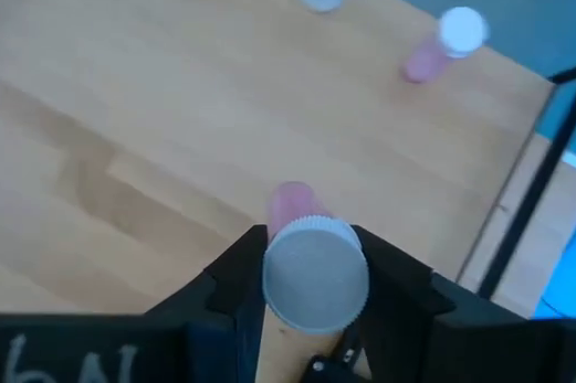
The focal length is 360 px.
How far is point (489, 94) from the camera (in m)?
0.266
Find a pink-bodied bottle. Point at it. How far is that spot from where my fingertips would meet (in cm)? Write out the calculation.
Where the fingertips would meet: pixel (302, 244), depth ≈ 10.9 cm
Pink-bodied bottle: pixel (460, 36), depth ≈ 20.2 cm
Forward = object depth - fingertip depth = 20.2 - 10.9 = 9.3 cm
Right of the fingertips ≈ 9.9 cm
Down from the fingertips ≈ -10.2 cm
Total distance = √(forward² + right² + down²) = √(9.3² + 9.9² + (-10.2)²) = 17.0 cm
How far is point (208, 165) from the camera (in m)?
0.254
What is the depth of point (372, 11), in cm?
26.5
